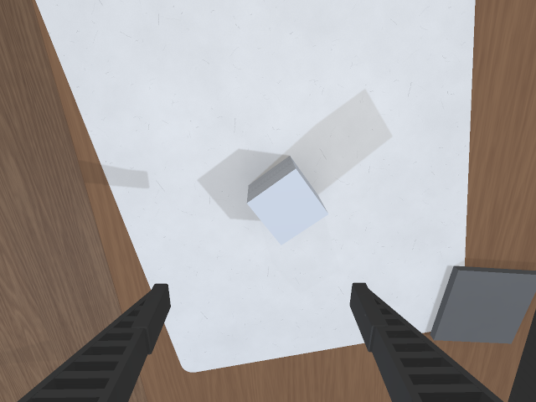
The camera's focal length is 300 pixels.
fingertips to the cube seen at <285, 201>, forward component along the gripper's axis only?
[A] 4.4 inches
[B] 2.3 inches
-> [A] 4.4 inches
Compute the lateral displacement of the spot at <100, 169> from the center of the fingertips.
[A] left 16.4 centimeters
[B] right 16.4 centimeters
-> [A] left 16.4 centimeters
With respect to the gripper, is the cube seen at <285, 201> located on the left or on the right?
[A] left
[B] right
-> [B] right
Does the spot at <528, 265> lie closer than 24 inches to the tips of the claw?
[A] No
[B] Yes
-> [B] Yes
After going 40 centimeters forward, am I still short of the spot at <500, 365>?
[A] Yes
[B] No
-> [B] No
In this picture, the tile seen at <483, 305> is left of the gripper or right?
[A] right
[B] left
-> [A] right
